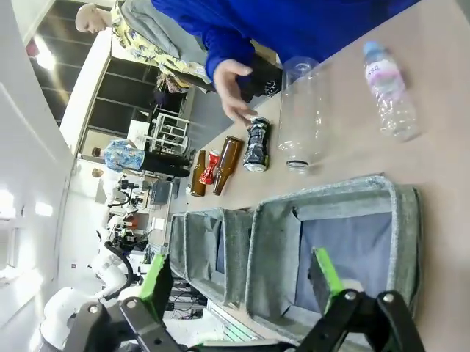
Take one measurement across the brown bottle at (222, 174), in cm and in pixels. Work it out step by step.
Real size ≈ 19.1 cm
Edge pixels: (216, 194), (235, 138)
Size in pixels = √((235 − 216)² + (194 − 138)²) = 59 px
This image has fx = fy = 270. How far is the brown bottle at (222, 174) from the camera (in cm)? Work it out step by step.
Depth = focal length × real size ÷ size in pixels = 270 × 19.1 ÷ 59 = 87.4 cm
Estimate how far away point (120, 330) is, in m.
0.088
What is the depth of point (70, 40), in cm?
373.5
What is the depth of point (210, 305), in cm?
112.2
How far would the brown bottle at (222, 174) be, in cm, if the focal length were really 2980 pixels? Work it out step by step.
Depth = focal length × real size ÷ size in pixels = 2980 × 19.1 ÷ 59 = 964.7 cm
